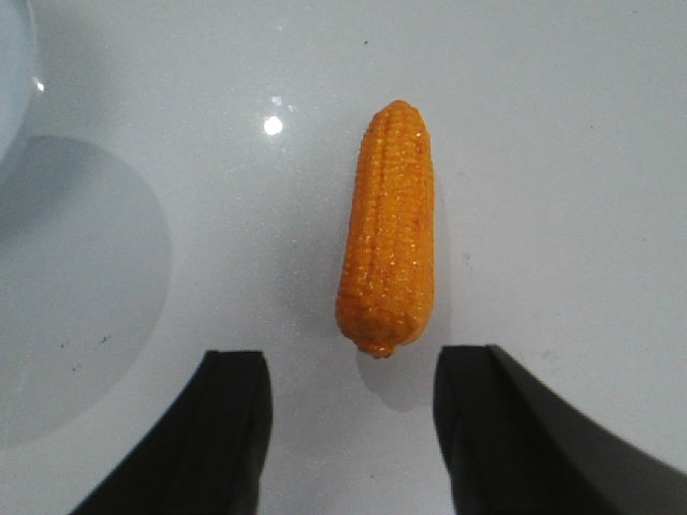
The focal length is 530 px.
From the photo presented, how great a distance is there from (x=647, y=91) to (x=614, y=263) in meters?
0.108

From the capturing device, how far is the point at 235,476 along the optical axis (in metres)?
0.076

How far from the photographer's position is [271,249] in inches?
11.69

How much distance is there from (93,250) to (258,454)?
243 mm

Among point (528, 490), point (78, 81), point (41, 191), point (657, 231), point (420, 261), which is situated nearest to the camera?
point (528, 490)

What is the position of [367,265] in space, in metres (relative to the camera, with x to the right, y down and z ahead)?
(0.013, 0.009, 0.242)

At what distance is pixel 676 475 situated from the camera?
0.231 ft

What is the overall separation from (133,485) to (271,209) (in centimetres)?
23.6

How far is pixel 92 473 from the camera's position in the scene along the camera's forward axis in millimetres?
268

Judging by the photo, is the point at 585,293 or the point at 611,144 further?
the point at 611,144

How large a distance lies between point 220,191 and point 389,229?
11.4 cm

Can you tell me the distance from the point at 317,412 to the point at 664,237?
0.205 meters

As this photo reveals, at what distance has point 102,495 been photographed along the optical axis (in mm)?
73

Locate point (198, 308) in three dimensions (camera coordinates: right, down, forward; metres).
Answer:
(-0.078, 0.035, 0.289)

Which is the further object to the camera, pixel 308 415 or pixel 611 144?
pixel 611 144

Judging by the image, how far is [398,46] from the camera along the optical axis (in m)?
0.331

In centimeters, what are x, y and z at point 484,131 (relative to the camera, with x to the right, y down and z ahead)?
(8.4, -6.6, 30.9)

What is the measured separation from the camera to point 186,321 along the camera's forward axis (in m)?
0.287

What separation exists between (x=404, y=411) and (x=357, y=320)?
6.2 centimetres

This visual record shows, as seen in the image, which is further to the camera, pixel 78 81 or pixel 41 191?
pixel 78 81

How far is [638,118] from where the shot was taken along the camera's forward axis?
305 mm

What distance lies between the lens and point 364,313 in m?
0.236

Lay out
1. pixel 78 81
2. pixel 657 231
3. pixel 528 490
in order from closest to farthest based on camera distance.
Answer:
pixel 528 490 → pixel 657 231 → pixel 78 81
